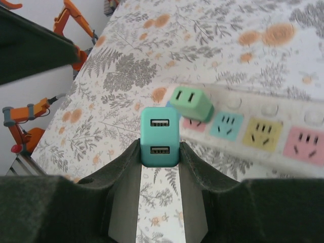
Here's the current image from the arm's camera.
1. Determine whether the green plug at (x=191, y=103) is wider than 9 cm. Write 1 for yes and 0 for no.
0
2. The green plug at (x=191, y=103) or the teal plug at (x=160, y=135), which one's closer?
the teal plug
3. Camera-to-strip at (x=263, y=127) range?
about 22.2 cm
